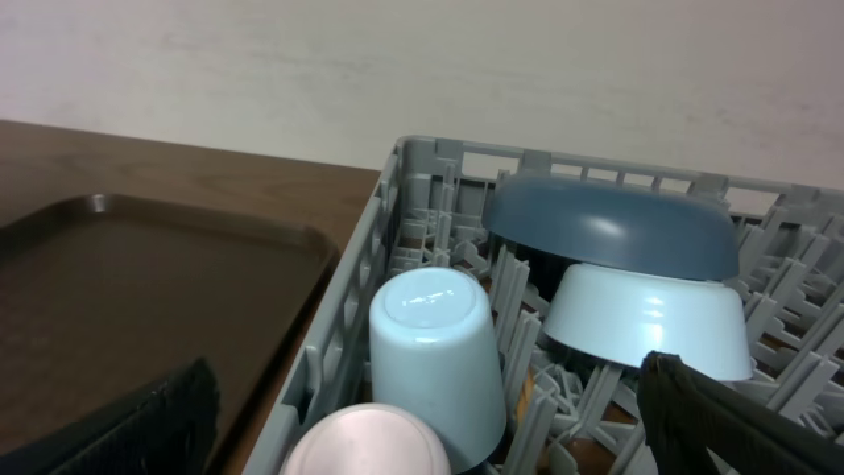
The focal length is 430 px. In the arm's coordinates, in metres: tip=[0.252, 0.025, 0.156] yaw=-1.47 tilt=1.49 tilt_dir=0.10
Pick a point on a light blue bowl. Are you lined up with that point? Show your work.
Light blue bowl: pixel (648, 317)
Going straight down, the gripper lands: below the picture
Offset right in the picture ≈ 0.128 m
Offset up in the picture ≈ 0.114 m
Picture right, in the arm's axes = (cos(yaw), sin(yaw)) = (cos(-1.47), sin(-1.47)) = (0.101, -0.995)
Picture up, in the arm's axes = (-sin(yaw), cos(yaw)) = (0.995, 0.101)
Move = offset right × picture right + offset up × picture up = 0.128 × (0.101, -0.995) + 0.114 × (0.995, 0.101) = (0.126, -0.116) m
Goal = tip + move = (0.252, 0.025) + (0.126, -0.116) = (0.378, -0.091) m
Distance to move = √(0.126² + (-0.116)²) = 0.171 m
Lined up (within 0.02 m)? 0.171 ≥ 0.02, so no
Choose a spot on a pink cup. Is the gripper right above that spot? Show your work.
Pink cup: pixel (363, 442)
Going straight down, the gripper lands: below the picture
Offset right in the picture ≈ -0.015 m
Offset up in the picture ≈ 0.025 m
Picture right, in the arm's axes = (cos(yaw), sin(yaw)) = (cos(-1.47), sin(-1.47)) = (0.101, -0.995)
Picture up, in the arm's axes = (-sin(yaw), cos(yaw)) = (0.995, 0.101)
Move = offset right × picture right + offset up × picture up = -0.015 × (0.101, -0.995) + 0.025 × (0.995, 0.101) = (0.023, 0.017) m
Goal = tip + move = (0.252, 0.025) + (0.023, 0.017) = (0.275, 0.042) m
Distance to move = √(0.023² + 0.017²) = 0.029 m
Lined up (within 0.02 m)? 0.029 ≥ 0.02, so no
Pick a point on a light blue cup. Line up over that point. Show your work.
Light blue cup: pixel (435, 345)
Going straight down, the gripper lands: below the picture
Offset right in the picture ≈ 0.011 m
Offset up in the picture ≈ 0.066 m
Picture right, in the arm's axes = (cos(yaw), sin(yaw)) = (cos(-1.47), sin(-1.47)) = (0.101, -0.995)
Picture up, in the arm's axes = (-sin(yaw), cos(yaw)) = (0.995, 0.101)
Move = offset right × picture right + offset up × picture up = 0.011 × (0.101, -0.995) + 0.066 × (0.995, 0.101) = (0.067, -0.004) m
Goal = tip + move = (0.252, 0.025) + (0.067, -0.004) = (0.319, 0.021) m
Distance to move = √(0.067² + (-0.004)²) = 0.067 m
Lined up before the move (within 0.02 m)? 0.067 ≥ 0.02, so no
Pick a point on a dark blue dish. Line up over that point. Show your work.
Dark blue dish: pixel (607, 226)
Going straight down, the gripper lands: below the picture
Offset right in the picture ≈ 0.125 m
Offset up in the picture ≈ 0.180 m
Picture right, in the arm's axes = (cos(yaw), sin(yaw)) = (cos(-1.47), sin(-1.47)) = (0.101, -0.995)
Picture up, in the arm's axes = (-sin(yaw), cos(yaw)) = (0.995, 0.101)
Move = offset right × picture right + offset up × picture up = 0.125 × (0.101, -0.995) + 0.180 × (0.995, 0.101) = (0.192, -0.106) m
Goal = tip + move = (0.252, 0.025) + (0.192, -0.106) = (0.444, -0.081) m
Distance to move = √(0.192² + (-0.106)²) = 0.219 m
Lined up before the move (within 0.02 m)? 0.219 ≥ 0.02, so no
